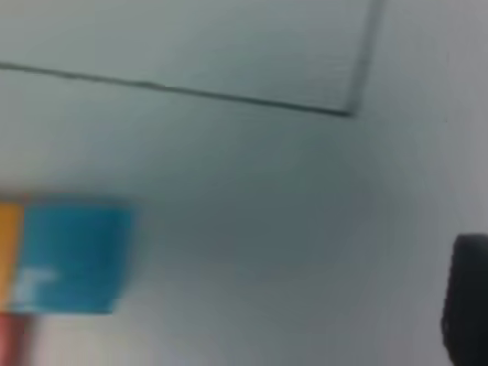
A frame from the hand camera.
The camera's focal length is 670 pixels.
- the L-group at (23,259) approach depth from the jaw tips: 4 inches
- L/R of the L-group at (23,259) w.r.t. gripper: Left
